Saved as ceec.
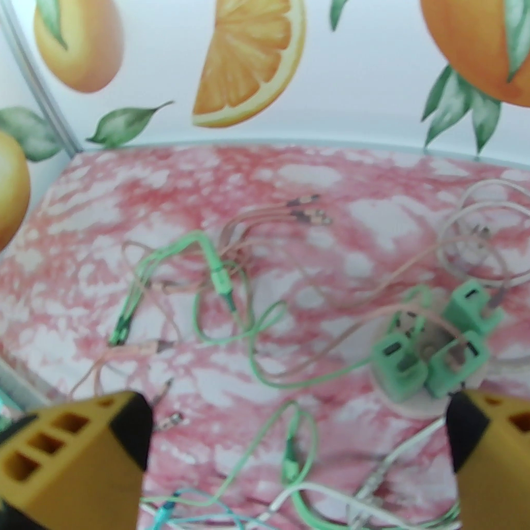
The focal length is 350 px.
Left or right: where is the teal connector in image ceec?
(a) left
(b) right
(b) right
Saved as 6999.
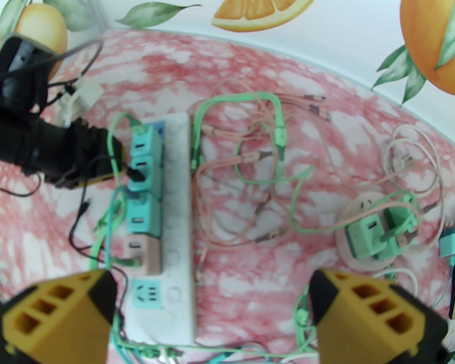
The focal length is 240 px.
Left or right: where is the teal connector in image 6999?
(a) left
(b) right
(a) left
